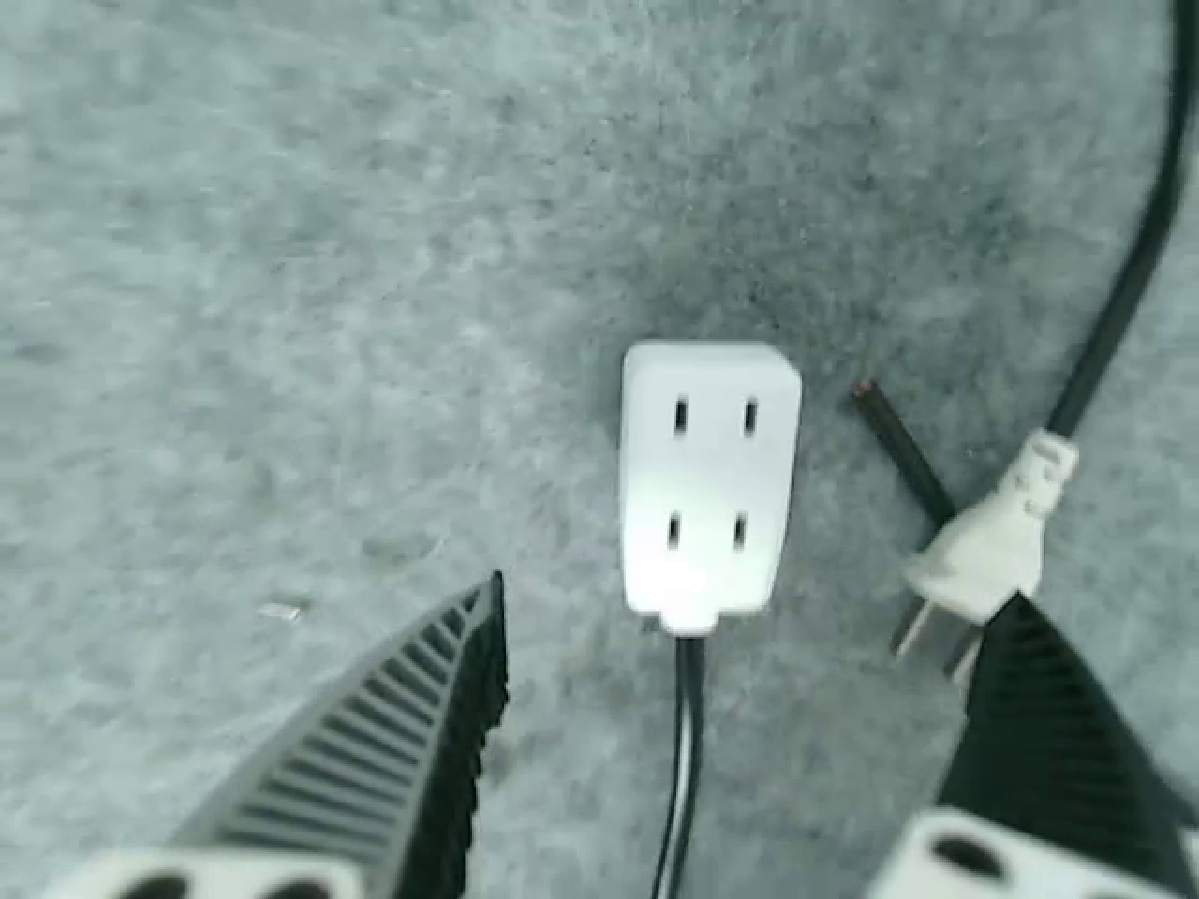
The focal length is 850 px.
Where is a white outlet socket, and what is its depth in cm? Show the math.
Pixel: (709, 478)
Opposite edges: (701, 633), (713, 343)
Span in the image = sqrt((713 - 701)^2 + (633 - 343)^2) = 290 px
Physical span ≈ 4.6 cm
Distance = focal length * physical span / span in the image = 850 * 4.6 / 290 = 13.5 cm
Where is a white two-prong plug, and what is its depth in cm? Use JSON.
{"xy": [984, 555], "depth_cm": 14.9}
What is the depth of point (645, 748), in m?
0.175
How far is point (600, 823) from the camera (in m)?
0.182
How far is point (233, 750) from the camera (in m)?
0.173
